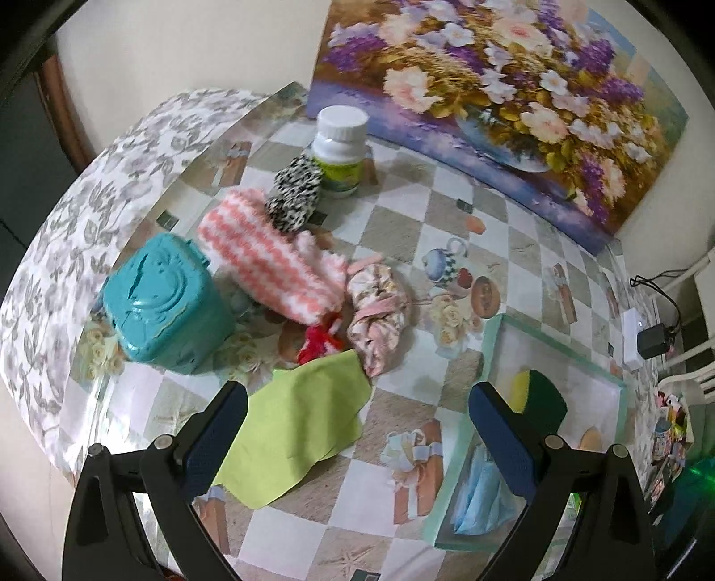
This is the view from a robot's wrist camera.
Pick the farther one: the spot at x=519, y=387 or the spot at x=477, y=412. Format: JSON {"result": "spot at x=519, y=387"}
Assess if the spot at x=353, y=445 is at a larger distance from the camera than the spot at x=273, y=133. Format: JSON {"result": false}
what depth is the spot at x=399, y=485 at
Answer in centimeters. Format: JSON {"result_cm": 20.0}
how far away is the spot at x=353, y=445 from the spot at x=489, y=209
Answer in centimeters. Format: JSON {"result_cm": 34.8}
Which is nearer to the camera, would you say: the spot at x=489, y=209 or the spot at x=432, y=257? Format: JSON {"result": "spot at x=432, y=257"}
